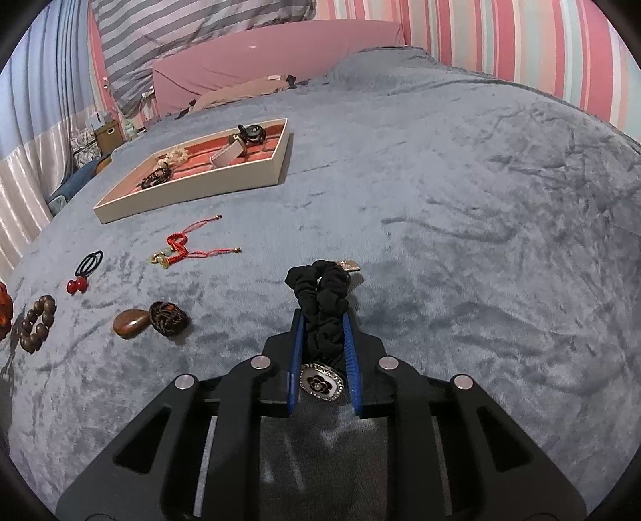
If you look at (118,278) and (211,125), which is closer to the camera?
(118,278)

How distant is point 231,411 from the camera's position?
0.175ft

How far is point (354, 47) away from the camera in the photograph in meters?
1.322

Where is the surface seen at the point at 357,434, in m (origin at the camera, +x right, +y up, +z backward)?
(0.018, -0.089, -0.098)

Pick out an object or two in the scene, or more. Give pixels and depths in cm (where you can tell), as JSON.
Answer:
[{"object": "white flower charm", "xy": [321, 384], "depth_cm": 10.1}, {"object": "black scrunchie", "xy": [323, 297], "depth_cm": 11.1}, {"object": "red cord charm", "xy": [182, 251]}]

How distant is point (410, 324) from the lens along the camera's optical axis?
13.8 centimetres

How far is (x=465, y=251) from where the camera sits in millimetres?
170

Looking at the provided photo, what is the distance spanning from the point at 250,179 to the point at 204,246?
0.109 meters

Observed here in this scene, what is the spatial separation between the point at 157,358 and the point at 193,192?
217 millimetres

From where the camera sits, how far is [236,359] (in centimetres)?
13.1

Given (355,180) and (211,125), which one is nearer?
(355,180)

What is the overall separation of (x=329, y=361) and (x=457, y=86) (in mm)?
628

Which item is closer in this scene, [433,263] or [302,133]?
[433,263]

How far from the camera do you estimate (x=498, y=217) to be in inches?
7.51

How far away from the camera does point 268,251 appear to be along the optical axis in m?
0.195

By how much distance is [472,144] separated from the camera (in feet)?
0.934

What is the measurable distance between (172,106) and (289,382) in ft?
6.924

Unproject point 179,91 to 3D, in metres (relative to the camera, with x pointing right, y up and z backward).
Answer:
(-1.073, 1.244, -1.344)
